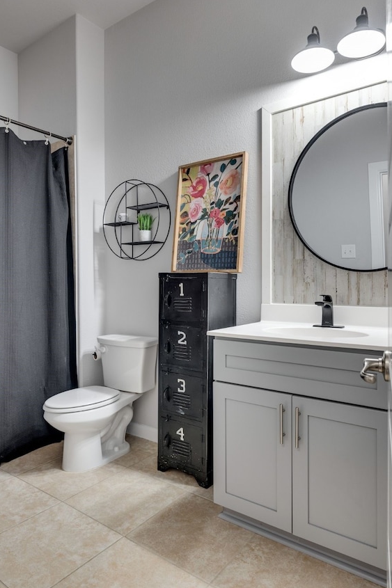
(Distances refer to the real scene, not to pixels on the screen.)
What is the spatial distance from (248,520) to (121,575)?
58 cm

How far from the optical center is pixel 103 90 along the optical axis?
3015 millimetres

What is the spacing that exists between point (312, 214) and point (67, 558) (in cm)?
183

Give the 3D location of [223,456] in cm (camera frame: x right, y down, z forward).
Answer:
(12, 71, 182)

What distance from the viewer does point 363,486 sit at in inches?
56.8

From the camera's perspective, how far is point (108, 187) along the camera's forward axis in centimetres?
300

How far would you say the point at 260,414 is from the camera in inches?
67.2

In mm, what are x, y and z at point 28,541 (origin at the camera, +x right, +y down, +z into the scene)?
(-691, 1021, 1719)

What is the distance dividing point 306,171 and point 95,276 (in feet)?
5.38

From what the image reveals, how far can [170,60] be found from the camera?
8.63ft

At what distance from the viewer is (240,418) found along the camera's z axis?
5.79ft

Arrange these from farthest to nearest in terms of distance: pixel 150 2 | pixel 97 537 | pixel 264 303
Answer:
pixel 150 2 → pixel 264 303 → pixel 97 537

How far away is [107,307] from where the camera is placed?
303cm

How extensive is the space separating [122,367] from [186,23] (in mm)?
2188

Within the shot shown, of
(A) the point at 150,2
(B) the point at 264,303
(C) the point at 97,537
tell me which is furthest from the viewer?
(A) the point at 150,2

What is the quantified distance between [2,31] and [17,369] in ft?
8.08

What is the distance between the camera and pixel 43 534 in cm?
176

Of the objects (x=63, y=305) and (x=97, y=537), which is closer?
(x=97, y=537)

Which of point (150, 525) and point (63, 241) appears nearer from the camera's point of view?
point (150, 525)

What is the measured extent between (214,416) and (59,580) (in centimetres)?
84

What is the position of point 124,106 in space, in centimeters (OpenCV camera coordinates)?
(-51, -132, 289)

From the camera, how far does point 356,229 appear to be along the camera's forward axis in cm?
191

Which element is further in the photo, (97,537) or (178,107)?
(178,107)
